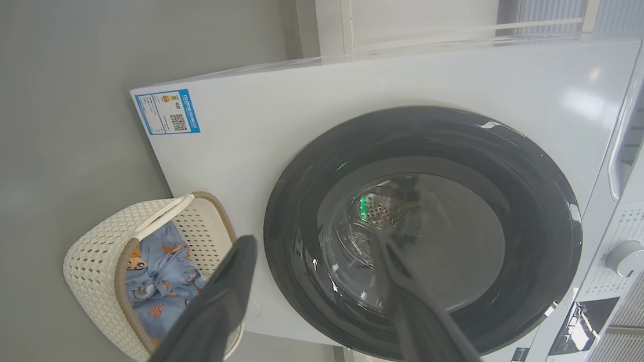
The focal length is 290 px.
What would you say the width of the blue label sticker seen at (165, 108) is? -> 2.6 inches.
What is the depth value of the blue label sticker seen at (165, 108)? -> 17.6 inches.
